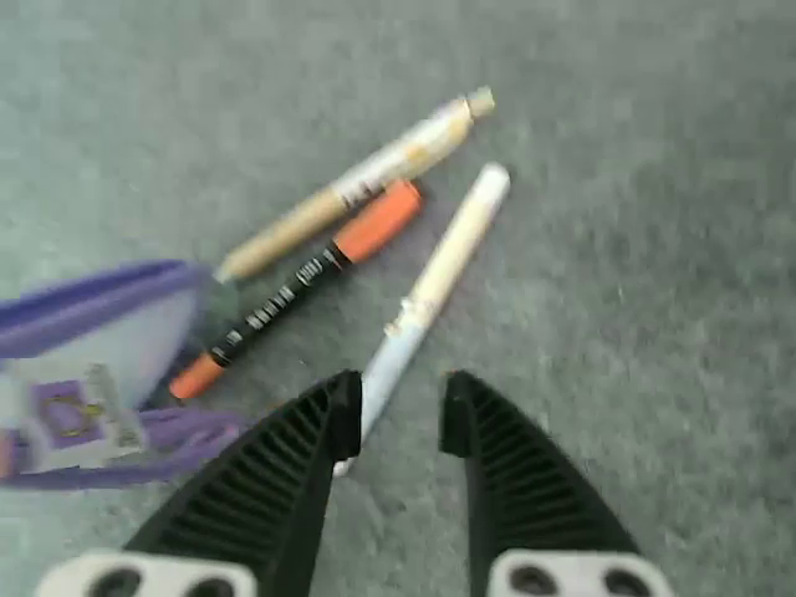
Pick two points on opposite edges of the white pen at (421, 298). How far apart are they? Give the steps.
Real size ≈ 1.6 cm
Edge pixels: (409, 291), (442, 310)
Size in pixels = √((442 - 409)² + (310 - 291)²) = 38 px
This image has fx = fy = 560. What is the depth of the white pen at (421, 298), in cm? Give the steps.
Distance = focal length × real size / size in pixels = 560 × 1.6 / 38 = 23.6 cm
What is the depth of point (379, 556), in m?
0.23
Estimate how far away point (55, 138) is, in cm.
32.7
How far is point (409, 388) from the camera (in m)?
0.24
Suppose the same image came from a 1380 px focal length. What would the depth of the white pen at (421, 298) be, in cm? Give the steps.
Distance = focal length × real size / size in pixels = 1380 × 1.6 / 38 = 58.1 cm
